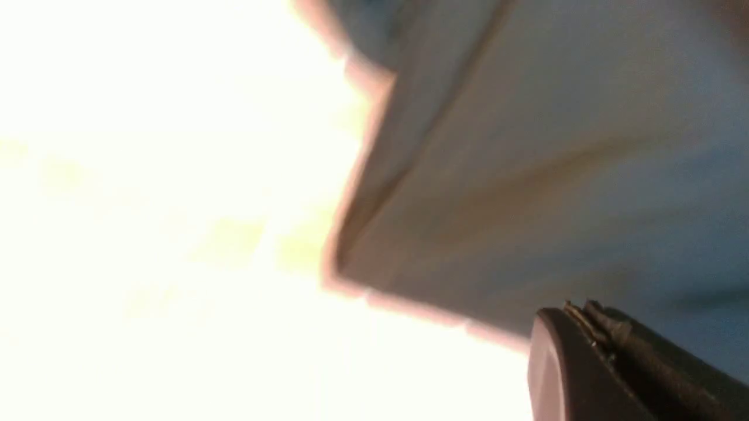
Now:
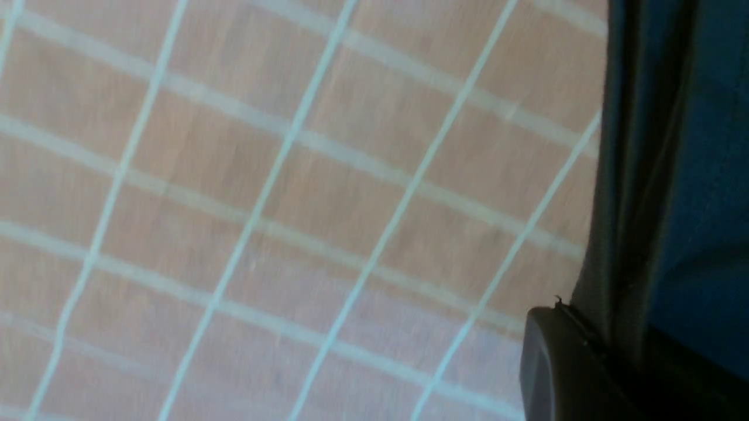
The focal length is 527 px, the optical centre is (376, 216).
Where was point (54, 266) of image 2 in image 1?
out of view
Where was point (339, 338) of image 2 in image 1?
out of view
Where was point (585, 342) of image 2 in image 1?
on the gripper
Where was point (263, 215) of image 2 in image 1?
out of view
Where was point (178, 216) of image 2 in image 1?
out of view
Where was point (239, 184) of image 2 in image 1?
out of view
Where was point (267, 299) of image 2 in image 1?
out of view
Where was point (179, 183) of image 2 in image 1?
out of view
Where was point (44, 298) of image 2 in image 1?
out of view
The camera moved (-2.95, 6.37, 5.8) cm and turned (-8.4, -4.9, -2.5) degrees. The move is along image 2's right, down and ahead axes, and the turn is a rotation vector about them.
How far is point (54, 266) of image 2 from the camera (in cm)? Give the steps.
Match in image 1: out of view, so can't triangulate
Depth ~ 19.8 cm
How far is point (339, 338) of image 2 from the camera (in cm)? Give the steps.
Match in image 1: out of view, so can't triangulate
Depth ~ 21.3 cm
